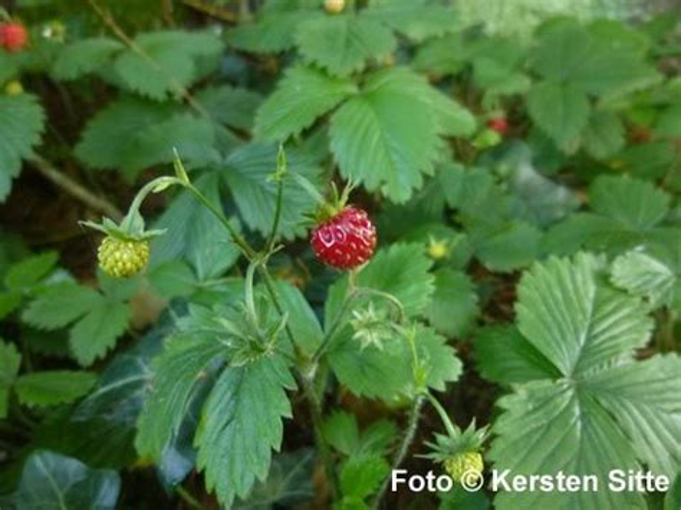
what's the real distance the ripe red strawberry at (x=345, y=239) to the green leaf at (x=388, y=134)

8 centimetres.

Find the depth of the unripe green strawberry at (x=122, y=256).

23 centimetres.

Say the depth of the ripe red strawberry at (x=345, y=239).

23 centimetres.

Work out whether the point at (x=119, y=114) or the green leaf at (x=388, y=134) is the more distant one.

The point at (x=119, y=114).

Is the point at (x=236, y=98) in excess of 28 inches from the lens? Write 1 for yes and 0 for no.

0

